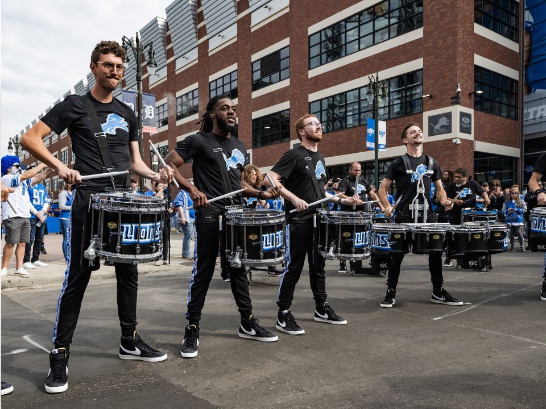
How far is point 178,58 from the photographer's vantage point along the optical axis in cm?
4019

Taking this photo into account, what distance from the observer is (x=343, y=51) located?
23.5 metres

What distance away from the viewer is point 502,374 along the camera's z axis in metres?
3.15

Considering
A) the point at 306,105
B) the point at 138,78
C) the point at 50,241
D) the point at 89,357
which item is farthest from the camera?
the point at 306,105

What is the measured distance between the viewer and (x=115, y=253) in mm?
3343

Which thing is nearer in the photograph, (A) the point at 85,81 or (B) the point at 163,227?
(B) the point at 163,227

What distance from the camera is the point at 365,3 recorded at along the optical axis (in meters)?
21.8

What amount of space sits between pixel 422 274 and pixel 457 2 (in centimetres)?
1500

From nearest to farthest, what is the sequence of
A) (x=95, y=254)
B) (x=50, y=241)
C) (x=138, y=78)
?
(x=95, y=254)
(x=138, y=78)
(x=50, y=241)

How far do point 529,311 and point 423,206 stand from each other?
178 cm

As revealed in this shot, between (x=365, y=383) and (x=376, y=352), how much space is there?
725mm

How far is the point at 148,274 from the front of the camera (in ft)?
30.0

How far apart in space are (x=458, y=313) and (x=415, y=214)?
4.23 ft

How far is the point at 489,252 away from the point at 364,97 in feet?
58.7

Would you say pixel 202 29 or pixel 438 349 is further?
pixel 202 29

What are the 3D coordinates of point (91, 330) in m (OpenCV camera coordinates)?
(-1.94, 1.35, 4.89)

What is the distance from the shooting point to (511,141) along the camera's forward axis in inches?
835

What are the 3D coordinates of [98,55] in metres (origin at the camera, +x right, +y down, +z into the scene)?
(-1.37, -1.18, 3.58)

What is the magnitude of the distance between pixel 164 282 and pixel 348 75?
18175 millimetres

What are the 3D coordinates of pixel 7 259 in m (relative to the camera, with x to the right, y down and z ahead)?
(-4.97, 1.03, 8.69)

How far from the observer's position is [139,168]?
12.9 feet

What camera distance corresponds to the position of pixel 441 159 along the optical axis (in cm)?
1906

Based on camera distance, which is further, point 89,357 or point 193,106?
point 193,106
